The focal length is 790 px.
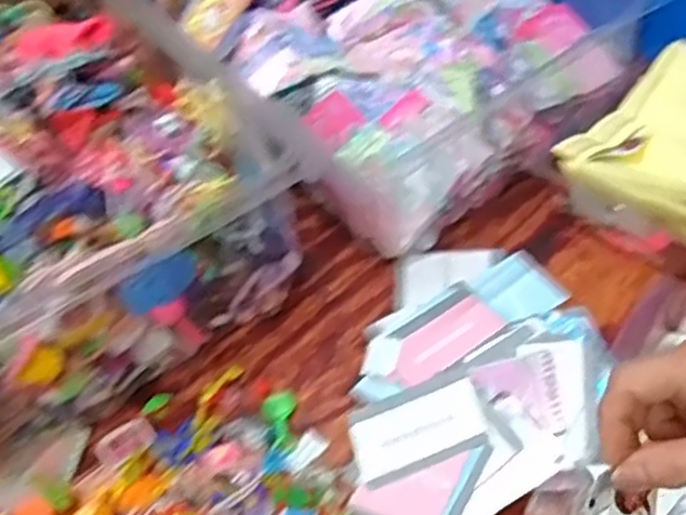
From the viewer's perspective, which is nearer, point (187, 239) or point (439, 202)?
point (187, 239)

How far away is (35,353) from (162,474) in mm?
114

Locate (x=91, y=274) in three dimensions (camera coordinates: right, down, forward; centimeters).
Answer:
(-14.9, 1.1, 50.5)

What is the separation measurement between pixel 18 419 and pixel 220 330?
0.147m

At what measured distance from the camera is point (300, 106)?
672 mm

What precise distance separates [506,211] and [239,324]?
24.2cm

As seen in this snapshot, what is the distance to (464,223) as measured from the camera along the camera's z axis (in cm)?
68.0

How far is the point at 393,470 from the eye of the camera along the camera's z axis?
1.701 ft

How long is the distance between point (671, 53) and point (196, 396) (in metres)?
0.471

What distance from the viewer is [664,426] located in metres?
0.371

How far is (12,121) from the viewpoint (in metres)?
0.595

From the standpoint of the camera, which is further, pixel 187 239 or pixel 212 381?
pixel 212 381

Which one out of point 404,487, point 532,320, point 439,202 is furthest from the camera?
point 439,202

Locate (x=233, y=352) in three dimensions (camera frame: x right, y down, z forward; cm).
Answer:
(-8.1, 7.2, 61.1)

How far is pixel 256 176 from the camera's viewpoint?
0.553 meters

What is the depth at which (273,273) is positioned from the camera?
61.6 cm

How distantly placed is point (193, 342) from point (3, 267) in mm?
135

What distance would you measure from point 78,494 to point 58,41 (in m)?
0.375

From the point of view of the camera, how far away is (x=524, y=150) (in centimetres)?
68.5

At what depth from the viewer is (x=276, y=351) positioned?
61.0 cm

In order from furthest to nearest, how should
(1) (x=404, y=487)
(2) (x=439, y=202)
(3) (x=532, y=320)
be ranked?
(2) (x=439, y=202) → (3) (x=532, y=320) → (1) (x=404, y=487)

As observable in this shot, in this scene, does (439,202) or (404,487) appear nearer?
(404,487)

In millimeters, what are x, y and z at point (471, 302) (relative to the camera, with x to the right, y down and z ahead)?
(99, 35, 597)
